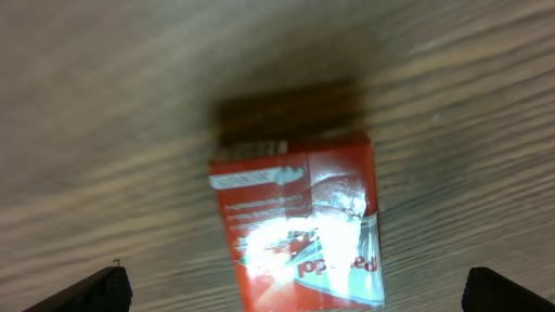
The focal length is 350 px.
* **the spot at column 449, row 10 depth (from camera):** 151 mm
* **camera depth of the spot at column 467, row 232:** 190 mm
* **the spot at column 87, row 35 observed depth:** 162 mm
* **the spot at column 538, row 47 or the spot at column 186, row 238 in front:** the spot at column 538, row 47
* **the spot at column 11, row 255 distance from viewpoint:** 209 mm
* **range to the spot at column 20, row 218:** 200 mm
* **Distance (the spot at column 538, row 47, the spot at column 87, row 35):** 205 mm
